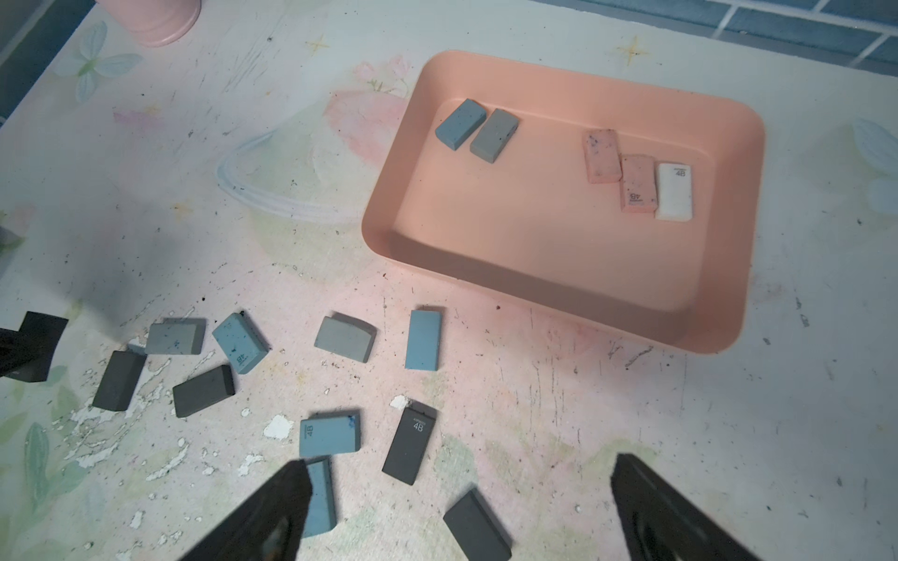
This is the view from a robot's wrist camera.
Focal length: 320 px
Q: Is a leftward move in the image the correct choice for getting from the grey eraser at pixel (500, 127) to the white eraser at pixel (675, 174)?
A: No
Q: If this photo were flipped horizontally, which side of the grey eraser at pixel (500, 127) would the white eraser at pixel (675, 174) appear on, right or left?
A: Left
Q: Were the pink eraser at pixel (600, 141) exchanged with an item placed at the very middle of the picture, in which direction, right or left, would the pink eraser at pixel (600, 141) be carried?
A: Left
